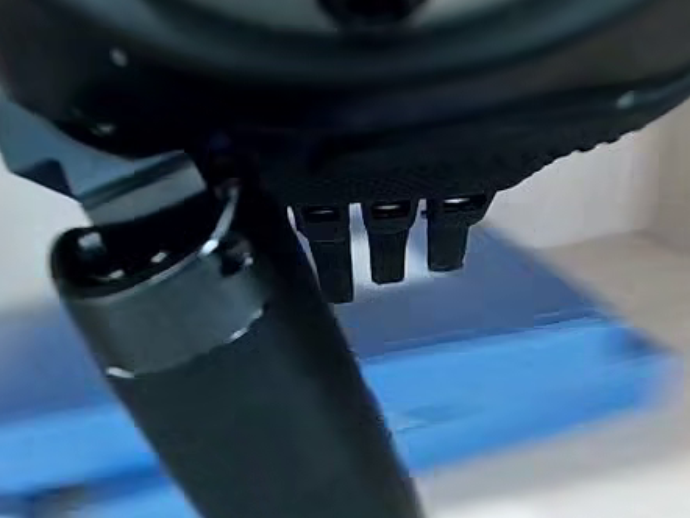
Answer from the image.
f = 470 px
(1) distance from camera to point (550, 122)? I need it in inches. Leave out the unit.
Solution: 2.3
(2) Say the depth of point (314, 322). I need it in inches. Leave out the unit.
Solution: 2.9
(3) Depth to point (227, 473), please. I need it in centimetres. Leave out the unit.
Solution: 6.8
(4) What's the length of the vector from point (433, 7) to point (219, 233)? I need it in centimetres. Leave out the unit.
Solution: 3.5
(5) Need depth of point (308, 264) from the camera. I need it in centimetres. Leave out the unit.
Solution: 7.7
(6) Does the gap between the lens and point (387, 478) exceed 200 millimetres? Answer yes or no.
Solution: no
